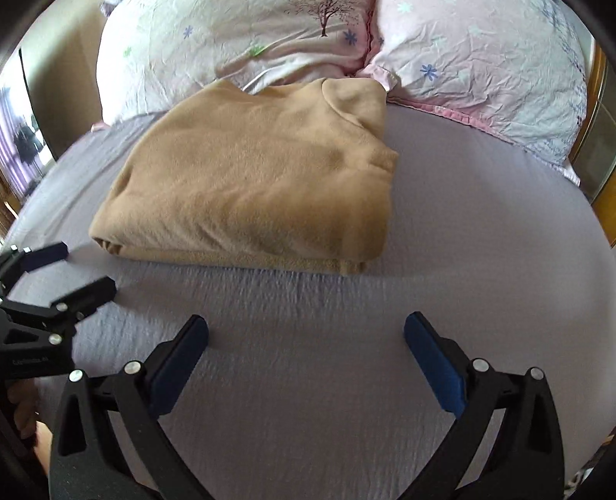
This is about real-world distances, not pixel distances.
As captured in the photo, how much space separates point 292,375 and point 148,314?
0.086 m

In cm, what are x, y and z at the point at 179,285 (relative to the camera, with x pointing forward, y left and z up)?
(12.0, 7.3, -2.0)

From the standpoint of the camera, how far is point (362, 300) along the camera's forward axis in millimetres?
117

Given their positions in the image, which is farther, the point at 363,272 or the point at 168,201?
the point at 363,272

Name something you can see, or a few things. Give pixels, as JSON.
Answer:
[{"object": "window", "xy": [22, 138]}]

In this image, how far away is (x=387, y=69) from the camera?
0.245 meters

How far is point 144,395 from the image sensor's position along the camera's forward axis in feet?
0.169

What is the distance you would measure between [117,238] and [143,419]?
0.120 meters

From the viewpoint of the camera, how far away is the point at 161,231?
0.346 ft

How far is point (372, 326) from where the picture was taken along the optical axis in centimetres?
10.9

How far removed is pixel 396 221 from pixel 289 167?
0.078m

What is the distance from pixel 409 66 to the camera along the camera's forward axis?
0.225m

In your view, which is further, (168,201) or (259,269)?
(259,269)

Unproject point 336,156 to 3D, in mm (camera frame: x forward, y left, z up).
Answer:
(119, -15, 49)

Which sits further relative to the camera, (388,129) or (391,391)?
(388,129)

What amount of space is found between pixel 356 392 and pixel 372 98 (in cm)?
21.7

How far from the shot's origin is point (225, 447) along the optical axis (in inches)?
2.90

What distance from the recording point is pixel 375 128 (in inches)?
5.67
